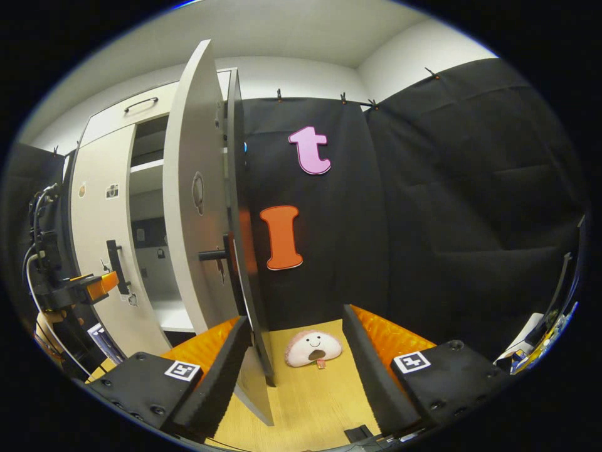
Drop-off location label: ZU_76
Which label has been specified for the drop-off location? The drop-off location label is ZU_76.
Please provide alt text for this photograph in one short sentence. A robot gripper faces an open cabinet beside black fabric-covered walls bearing two colourful letters.
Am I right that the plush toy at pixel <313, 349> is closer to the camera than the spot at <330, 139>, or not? yes
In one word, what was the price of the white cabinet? Unknown.
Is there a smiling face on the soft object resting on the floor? Yes, it has one.
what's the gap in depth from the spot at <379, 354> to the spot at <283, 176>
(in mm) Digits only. 434
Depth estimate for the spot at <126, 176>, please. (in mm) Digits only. 204
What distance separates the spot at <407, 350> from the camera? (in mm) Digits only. 67
